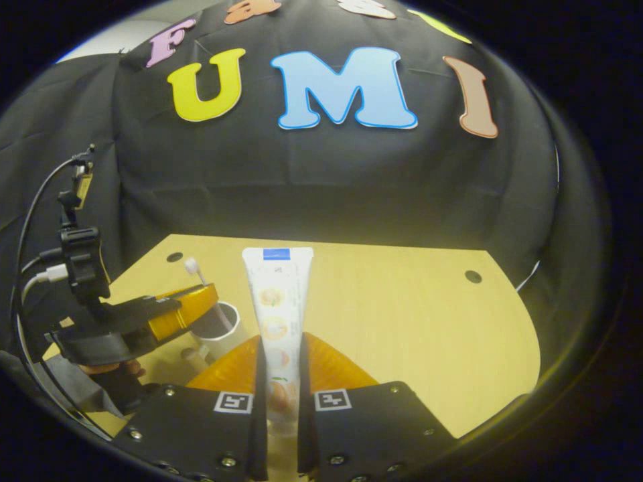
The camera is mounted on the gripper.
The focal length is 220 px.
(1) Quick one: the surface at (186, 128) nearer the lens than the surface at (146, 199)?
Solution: Yes
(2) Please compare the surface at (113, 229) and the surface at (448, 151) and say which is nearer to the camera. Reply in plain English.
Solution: Measured from the camera, the closer of the surface at (113, 229) and the surface at (448, 151) is the surface at (448, 151).
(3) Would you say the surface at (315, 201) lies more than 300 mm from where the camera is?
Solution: Yes
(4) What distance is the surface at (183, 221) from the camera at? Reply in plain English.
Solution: The surface at (183, 221) lies at roughly 712 mm from the camera.
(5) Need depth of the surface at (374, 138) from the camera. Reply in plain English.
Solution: The camera sees the surface at (374, 138) at a depth of 465 mm.
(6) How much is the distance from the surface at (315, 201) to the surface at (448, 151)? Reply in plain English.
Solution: The direct distance between the surface at (315, 201) and the surface at (448, 151) works out to 407 mm.
